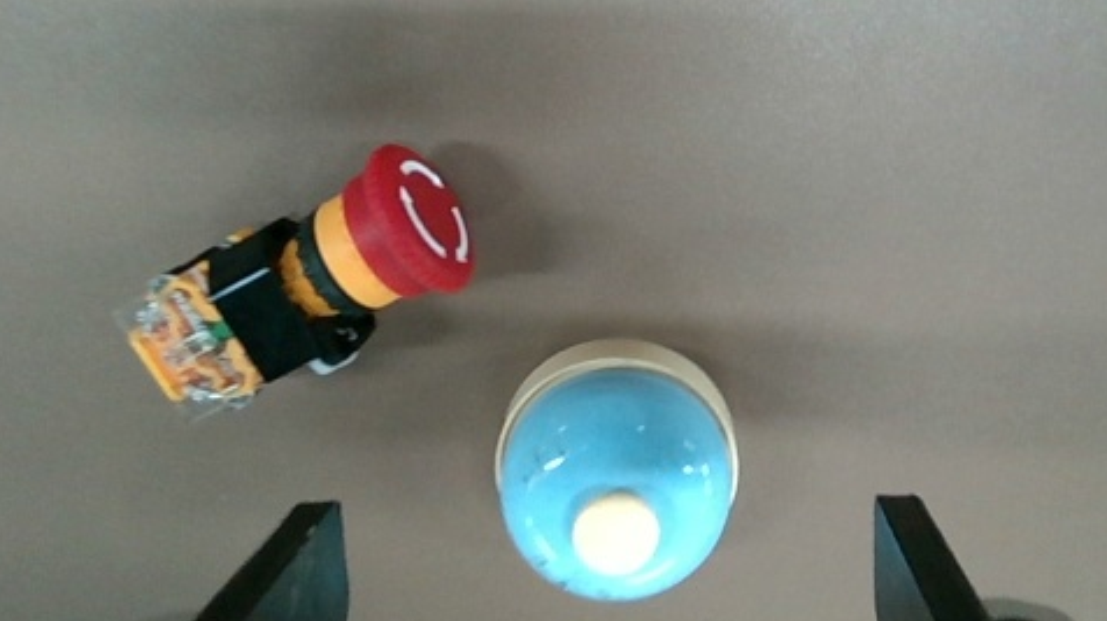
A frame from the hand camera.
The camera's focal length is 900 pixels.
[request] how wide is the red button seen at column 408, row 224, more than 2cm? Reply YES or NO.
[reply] YES
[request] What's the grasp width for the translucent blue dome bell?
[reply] I'd put it at 5.9cm.
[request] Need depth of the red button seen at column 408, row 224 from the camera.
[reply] Roughly 20.1cm.
